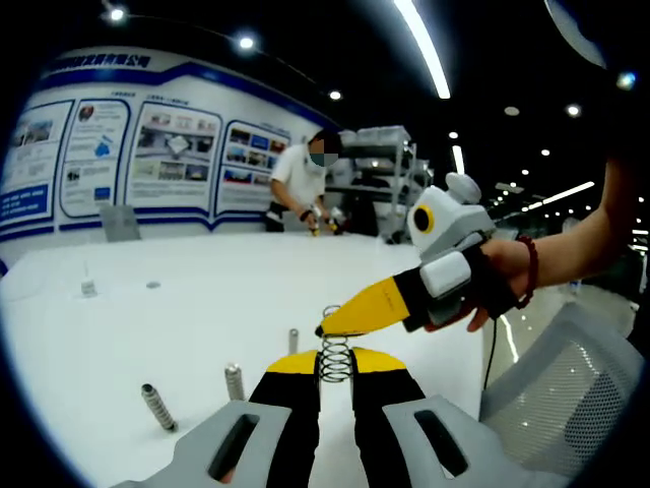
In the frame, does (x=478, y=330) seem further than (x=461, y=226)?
Yes

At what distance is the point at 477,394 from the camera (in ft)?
0.588

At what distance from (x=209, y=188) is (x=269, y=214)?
929mm

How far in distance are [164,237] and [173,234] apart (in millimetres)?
109

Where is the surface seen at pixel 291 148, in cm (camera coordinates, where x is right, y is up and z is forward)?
(-27.9, 73.6, 145.1)

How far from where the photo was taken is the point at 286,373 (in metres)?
0.078

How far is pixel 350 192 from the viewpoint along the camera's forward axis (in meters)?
2.758

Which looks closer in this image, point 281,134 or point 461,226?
point 461,226

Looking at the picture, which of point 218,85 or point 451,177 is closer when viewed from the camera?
point 451,177

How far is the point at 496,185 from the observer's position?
4.439 m

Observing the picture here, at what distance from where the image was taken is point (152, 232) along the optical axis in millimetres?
1571

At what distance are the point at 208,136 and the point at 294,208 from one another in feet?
4.677

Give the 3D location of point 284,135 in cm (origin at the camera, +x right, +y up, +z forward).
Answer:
(-60.9, 153.2, 259.0)

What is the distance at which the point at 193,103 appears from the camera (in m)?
1.494

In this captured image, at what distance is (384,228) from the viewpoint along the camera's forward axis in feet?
7.665

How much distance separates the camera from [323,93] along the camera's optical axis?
282.5 cm

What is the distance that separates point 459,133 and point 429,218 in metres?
4.648
